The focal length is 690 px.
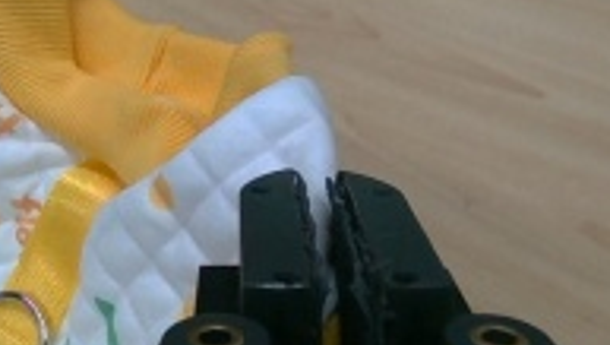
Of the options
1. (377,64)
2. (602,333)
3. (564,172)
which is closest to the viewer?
(602,333)

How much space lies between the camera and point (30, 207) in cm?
17.0

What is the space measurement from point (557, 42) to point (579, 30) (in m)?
0.014

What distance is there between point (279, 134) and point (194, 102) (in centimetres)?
6.0

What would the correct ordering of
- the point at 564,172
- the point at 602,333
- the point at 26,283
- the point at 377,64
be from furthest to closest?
the point at 377,64 > the point at 564,172 > the point at 602,333 > the point at 26,283

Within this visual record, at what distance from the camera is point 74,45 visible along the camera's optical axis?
0.180 metres

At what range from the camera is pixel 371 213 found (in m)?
0.093

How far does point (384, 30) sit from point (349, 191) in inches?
8.29

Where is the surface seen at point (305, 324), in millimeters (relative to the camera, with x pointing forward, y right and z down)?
(76, 0, 17)

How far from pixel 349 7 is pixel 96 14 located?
0.496 ft

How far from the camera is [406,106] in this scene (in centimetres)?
26.5

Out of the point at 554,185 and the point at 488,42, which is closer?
the point at 554,185

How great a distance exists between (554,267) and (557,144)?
0.054 meters

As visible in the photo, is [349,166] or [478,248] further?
[349,166]

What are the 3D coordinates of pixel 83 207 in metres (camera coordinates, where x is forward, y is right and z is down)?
(0.161, -0.053, 0.008)

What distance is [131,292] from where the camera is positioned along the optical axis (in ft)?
0.447

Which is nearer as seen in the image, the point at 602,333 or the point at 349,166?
the point at 602,333

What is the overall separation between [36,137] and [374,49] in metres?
0.158

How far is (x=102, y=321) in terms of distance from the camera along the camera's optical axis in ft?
0.486

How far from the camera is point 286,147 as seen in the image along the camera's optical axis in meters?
0.110

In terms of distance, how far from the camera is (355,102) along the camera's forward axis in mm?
266

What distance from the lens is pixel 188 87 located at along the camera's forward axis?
0.558 feet

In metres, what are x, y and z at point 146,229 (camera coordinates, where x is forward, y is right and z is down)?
(0.128, -0.030, 0.011)
